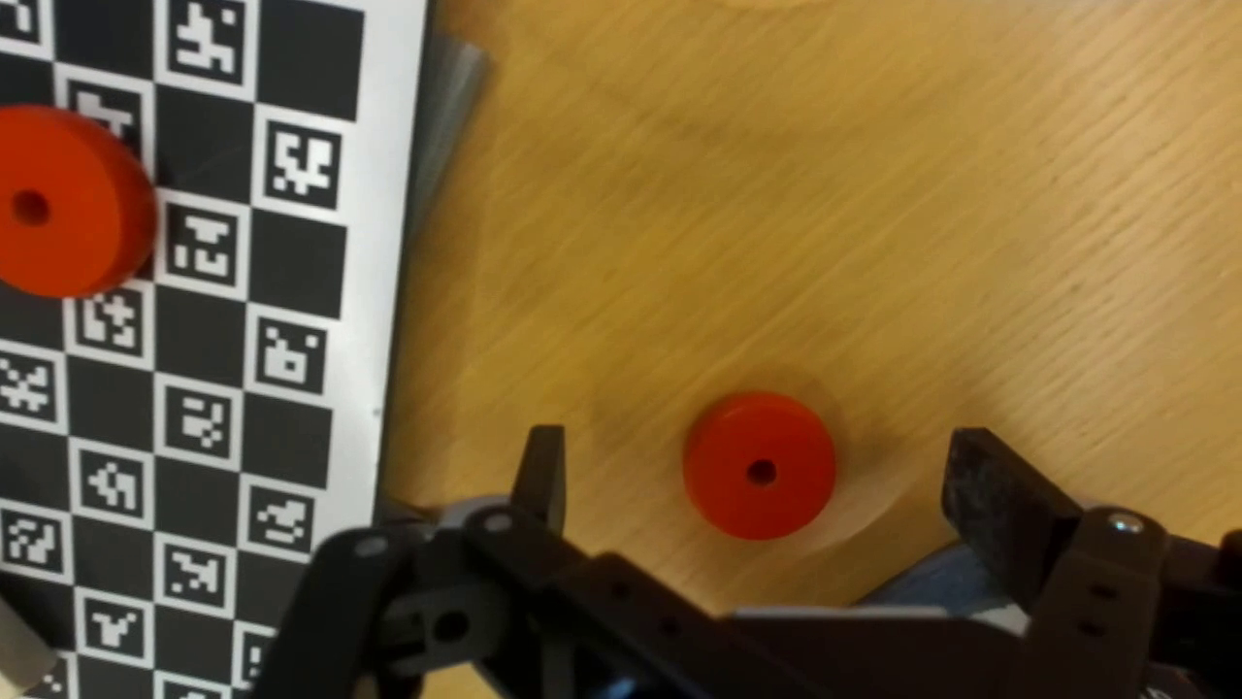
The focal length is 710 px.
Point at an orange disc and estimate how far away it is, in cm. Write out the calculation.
Position in the image: (742, 446)
Opposite edges: (683, 465), (838, 465)
Apparent size = 838 - 683 = 155 px
Physical size ~ 3.7 cm
Depth = focal length * physical size / apparent size = 710 * 3.7 / 155 = 16.9 cm
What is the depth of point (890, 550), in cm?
18.8
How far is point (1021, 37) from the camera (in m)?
0.15
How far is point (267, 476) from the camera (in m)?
0.16
